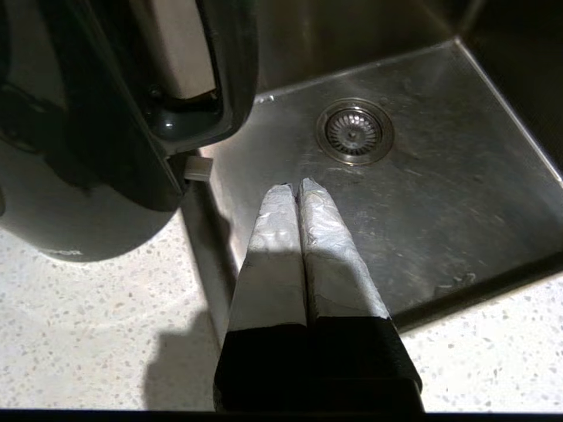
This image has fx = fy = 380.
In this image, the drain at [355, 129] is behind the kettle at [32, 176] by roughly 42.0 centimeters.
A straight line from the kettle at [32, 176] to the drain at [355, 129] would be 48.8 centimeters long.
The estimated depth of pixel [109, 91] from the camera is 16.2 centimeters.
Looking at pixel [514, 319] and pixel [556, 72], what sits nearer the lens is pixel [514, 319].
